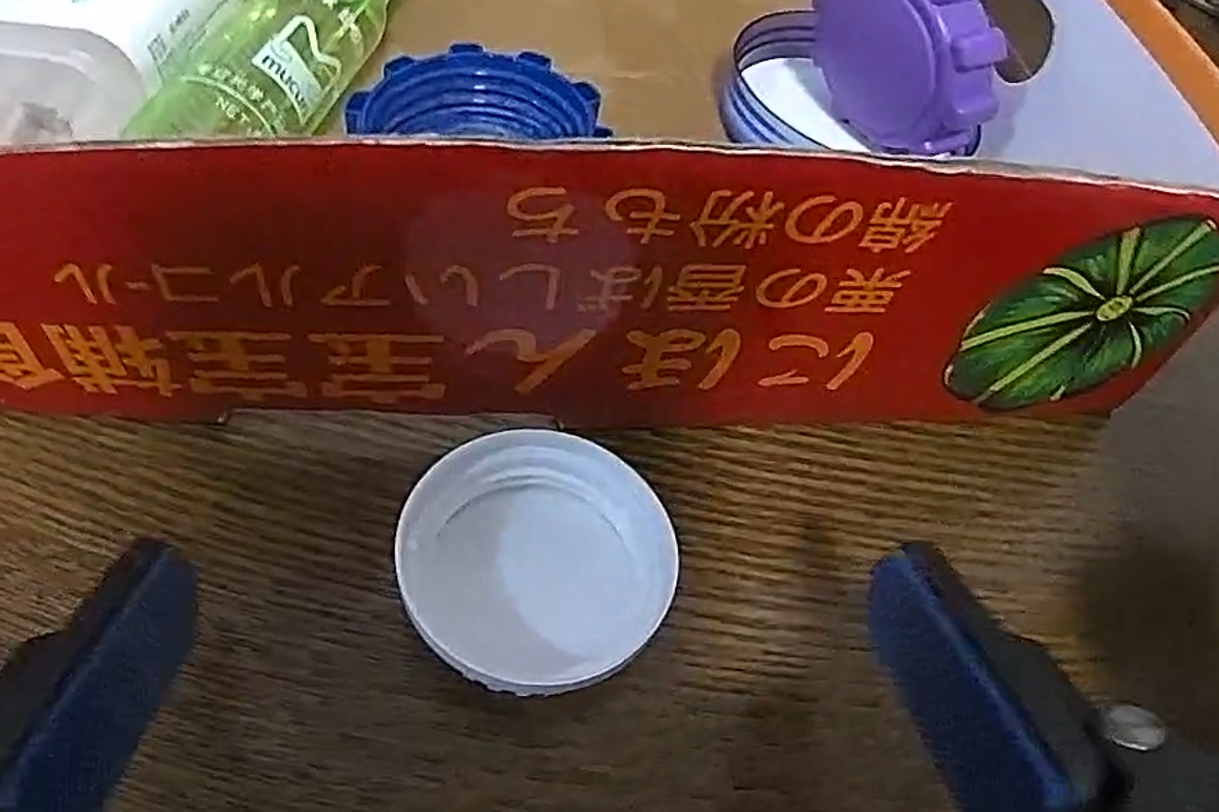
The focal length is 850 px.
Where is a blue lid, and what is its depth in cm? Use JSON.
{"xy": [475, 101], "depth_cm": 17.2}
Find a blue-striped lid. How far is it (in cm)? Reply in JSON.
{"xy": [765, 98], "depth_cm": 20.1}
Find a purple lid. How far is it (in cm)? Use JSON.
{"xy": [910, 43], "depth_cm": 17.1}
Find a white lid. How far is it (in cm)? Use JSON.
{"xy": [537, 564], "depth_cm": 11.8}
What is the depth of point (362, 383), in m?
0.131
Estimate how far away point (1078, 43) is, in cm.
16.7
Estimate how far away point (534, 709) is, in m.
0.118
